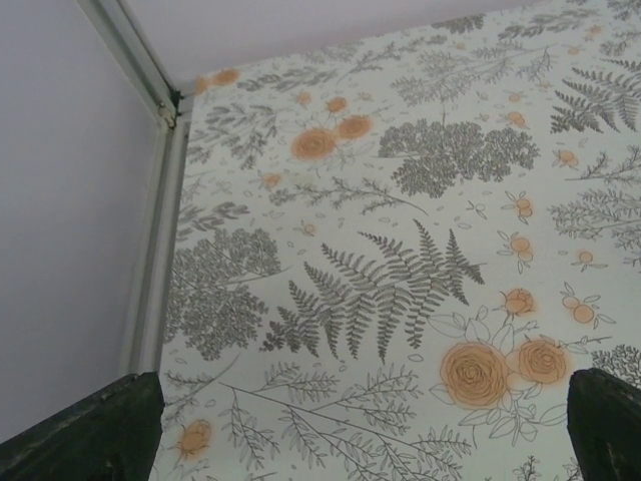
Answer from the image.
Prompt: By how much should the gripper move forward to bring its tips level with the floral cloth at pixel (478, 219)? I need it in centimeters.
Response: 22.6 cm

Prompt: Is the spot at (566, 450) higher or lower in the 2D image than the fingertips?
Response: lower

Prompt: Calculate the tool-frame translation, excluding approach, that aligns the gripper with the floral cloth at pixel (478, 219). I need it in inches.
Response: 3.4 in right; 2.0 in down

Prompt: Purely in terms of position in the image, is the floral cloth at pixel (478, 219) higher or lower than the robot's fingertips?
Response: higher

